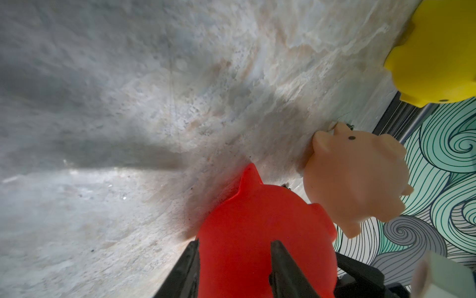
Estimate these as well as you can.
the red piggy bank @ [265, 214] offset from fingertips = 21 mm to the right, 0 mm up and 22 mm forward
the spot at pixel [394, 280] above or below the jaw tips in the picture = below
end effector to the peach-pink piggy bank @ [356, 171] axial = 91 mm
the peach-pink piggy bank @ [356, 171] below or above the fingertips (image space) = above
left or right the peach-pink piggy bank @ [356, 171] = right
